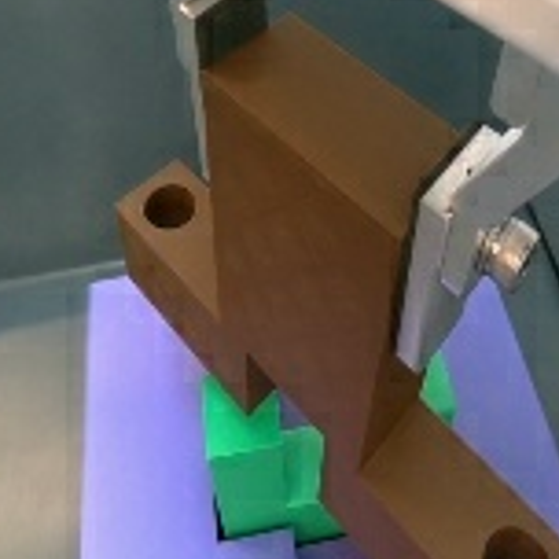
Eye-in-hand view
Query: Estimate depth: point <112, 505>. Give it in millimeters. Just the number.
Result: 266
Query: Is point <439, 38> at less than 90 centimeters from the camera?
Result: yes
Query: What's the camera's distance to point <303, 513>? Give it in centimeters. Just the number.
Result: 25.6
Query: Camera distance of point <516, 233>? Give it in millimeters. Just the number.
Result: 105
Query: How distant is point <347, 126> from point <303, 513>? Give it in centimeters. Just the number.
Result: 16.5
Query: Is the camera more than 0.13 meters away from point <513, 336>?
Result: yes
